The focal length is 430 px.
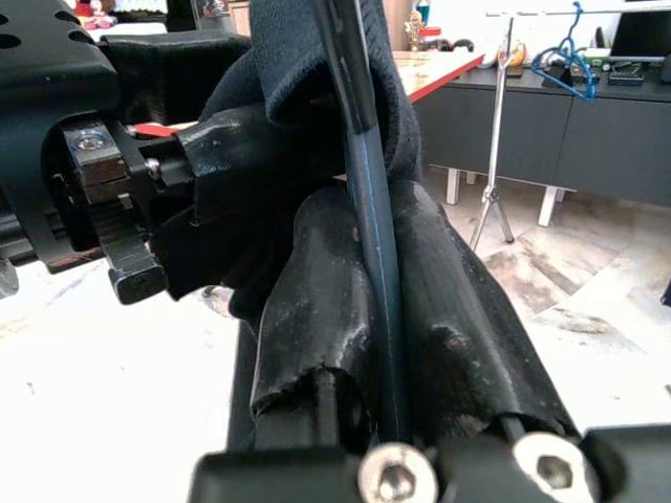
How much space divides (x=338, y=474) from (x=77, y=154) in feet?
0.267

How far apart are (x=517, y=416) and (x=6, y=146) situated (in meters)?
0.111

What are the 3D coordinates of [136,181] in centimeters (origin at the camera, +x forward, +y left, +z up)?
(9.3, 4.4, 1.4)

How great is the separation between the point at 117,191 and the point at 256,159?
0.032 metres

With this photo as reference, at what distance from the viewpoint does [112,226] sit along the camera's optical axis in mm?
99

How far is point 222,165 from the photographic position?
3.76 inches

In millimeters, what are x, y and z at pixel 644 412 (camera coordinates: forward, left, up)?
(959, -694, -377)

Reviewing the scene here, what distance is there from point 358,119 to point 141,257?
0.207 ft

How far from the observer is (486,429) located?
0.213 feet

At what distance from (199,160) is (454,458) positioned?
0.076 m

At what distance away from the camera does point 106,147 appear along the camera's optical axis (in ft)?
0.300

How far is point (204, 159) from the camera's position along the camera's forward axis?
0.310 feet

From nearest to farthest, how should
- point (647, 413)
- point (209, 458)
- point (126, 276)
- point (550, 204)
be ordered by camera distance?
1. point (209, 458)
2. point (126, 276)
3. point (647, 413)
4. point (550, 204)

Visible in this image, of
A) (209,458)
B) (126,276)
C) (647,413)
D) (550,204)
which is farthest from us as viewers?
(550,204)

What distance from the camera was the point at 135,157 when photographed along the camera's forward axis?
9.3 centimetres

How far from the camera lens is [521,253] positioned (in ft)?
4.401

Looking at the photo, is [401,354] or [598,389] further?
[598,389]

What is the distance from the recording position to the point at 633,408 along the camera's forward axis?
38.05 inches

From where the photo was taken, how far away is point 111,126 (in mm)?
98

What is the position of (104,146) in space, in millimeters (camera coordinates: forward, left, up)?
(92, 51, 22)

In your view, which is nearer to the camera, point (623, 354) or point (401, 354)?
point (401, 354)

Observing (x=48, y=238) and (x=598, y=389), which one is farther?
(x=598, y=389)
